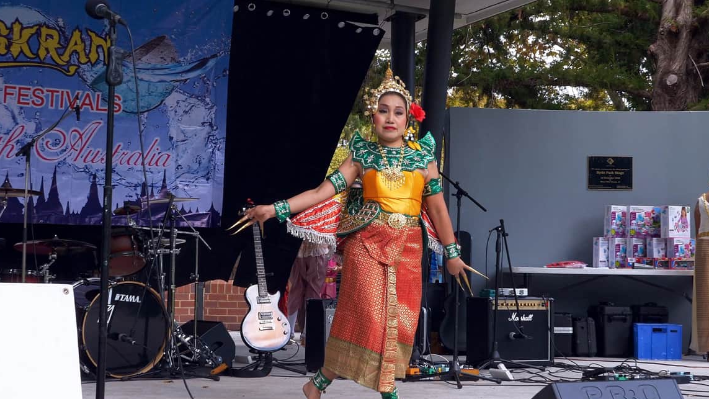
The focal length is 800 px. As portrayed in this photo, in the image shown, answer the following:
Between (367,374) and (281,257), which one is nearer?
(367,374)

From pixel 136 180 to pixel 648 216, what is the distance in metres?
5.20

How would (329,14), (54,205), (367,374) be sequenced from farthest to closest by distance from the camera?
(329,14), (54,205), (367,374)

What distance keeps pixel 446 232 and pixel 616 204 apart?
15.2ft

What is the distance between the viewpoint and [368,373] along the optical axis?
13.8 feet

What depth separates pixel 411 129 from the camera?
4762 mm

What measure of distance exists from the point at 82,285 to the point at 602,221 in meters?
5.40

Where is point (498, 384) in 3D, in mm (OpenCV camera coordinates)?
(1052, 1351, 5829)

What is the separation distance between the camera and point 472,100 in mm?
13590

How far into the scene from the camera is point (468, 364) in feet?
22.5

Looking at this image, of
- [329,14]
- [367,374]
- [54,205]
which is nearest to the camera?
[367,374]

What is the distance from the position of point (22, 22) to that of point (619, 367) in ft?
18.4

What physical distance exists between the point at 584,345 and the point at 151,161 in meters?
4.54

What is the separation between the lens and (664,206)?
8331mm

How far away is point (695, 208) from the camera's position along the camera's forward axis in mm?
8020

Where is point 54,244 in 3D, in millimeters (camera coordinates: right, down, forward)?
(-2177, 328, 5767)

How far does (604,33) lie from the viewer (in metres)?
13.1

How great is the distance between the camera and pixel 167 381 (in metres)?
5.67

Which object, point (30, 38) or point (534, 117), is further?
point (534, 117)

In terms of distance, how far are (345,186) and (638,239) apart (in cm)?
490

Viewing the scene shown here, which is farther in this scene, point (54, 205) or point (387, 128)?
point (54, 205)

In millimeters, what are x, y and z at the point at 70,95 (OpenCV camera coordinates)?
(-2374, -866, 6650)

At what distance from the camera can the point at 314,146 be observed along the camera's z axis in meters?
7.71
